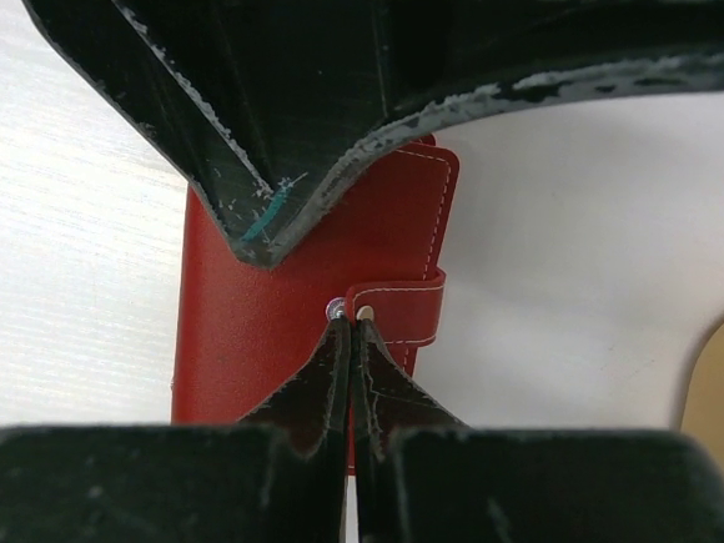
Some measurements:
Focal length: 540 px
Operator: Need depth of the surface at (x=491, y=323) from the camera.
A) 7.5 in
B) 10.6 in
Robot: A) 7.5 in
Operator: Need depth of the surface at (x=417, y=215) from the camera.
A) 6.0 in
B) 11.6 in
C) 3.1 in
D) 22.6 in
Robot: A) 6.0 in
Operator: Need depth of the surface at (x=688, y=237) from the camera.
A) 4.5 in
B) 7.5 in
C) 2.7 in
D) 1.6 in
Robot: B) 7.5 in
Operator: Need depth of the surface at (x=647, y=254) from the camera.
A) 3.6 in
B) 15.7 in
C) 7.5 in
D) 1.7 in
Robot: C) 7.5 in
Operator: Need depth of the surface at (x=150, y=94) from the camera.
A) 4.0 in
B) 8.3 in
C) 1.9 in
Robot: A) 4.0 in
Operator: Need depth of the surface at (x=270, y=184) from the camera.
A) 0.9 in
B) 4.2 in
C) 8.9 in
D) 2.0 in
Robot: B) 4.2 in
